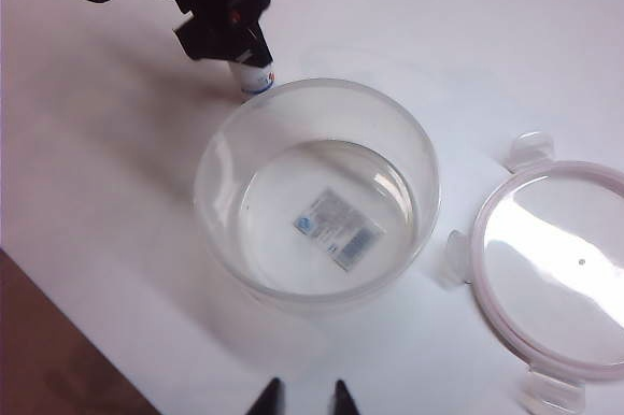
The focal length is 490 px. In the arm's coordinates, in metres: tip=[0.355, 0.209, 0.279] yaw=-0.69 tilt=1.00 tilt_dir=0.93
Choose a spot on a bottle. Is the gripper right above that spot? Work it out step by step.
Bottle: at (256, 77)
Where the gripper would land: (365, 412)
Gap right in the picture: about -0.088 m
Gap up in the picture: about 0.239 m
Picture right, in the arm's axes = (cos(yaw), sin(yaw)) = (cos(-0.69), sin(-0.69)) = (0.771, -0.637)
Picture up, in the arm's axes = (-sin(yaw), cos(yaw)) = (0.637, 0.771)
Move = gap right * picture right + gap up * picture up = -0.088 * (0.771, -0.637) + 0.239 * (0.637, 0.771) = (0.084, 0.240) m
New position = tip + move = (0.355, 0.209) + (0.084, 0.240) = (0.439, 0.449) m
Distance to move = sqrt(0.084^2 + 0.240^2) = 0.254 m
Lined up (within 0.02 m)? 0.254 >= 0.02, so no
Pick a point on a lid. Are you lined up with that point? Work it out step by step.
Lid: at (586, 269)
Where the gripper would land: (365, 412)
Gap right in the picture: about 0.154 m
Gap up in the picture: about 0.096 m
Picture right, in the arm's axes = (cos(yaw), sin(yaw)) = (cos(-0.69), sin(-0.69)) = (0.771, -0.637)
Picture up, in the arm's axes = (-sin(yaw), cos(yaw)) = (0.637, 0.771)
Move = gap right * picture right + gap up * picture up = 0.154 * (0.771, -0.637) + 0.096 * (0.637, 0.771) = (0.180, -0.024) m
New position = tip + move = (0.355, 0.209) + (0.180, -0.024) = (0.535, 0.185) m
Distance to move = sqrt(0.180^2 + (-0.024)^2) = 0.182 m
Lined up (within 0.02 m)? 0.182 >= 0.02, so no
